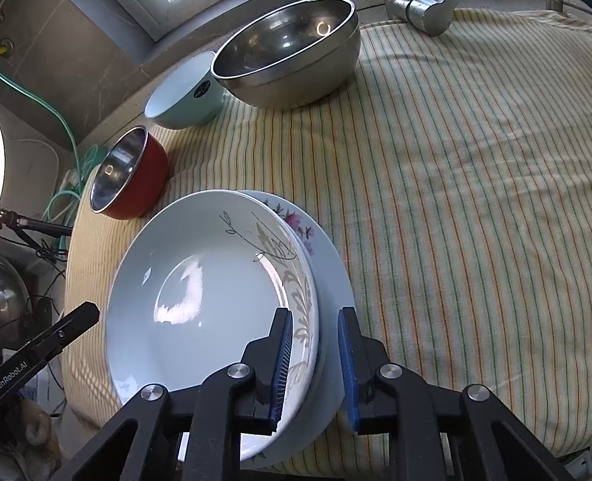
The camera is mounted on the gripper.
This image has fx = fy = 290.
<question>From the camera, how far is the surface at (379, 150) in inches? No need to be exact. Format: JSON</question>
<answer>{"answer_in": 8}</answer>
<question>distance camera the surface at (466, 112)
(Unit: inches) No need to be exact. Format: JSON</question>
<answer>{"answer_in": 7}</answer>
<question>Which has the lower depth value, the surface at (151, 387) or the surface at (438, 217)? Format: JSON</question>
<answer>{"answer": "surface at (151, 387)"}</answer>
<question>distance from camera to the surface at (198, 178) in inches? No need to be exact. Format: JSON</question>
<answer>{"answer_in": 11}</answer>
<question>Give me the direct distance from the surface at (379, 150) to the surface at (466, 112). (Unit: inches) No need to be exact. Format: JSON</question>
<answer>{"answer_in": 3}</answer>
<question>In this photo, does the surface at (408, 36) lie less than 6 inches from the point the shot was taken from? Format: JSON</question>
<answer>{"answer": false}</answer>
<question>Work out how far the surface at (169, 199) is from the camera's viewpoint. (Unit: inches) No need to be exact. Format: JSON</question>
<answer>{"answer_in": 11}</answer>
